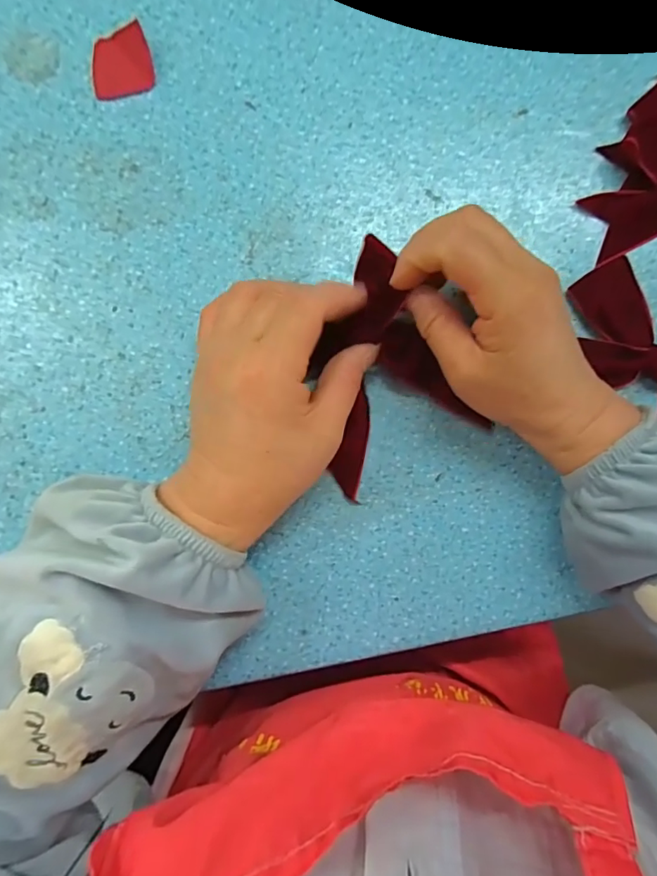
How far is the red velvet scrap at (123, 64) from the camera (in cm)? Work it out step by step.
Opposite edges: (131, 20), (131, 96)
Real size ~ 4.2 cm
Apparent size = 96 - 20 = 76 px
Focal length ~ 520 px
Distance = focal length * real size / apparent size = 520 * 4.2 / 76 = 28.7 cm
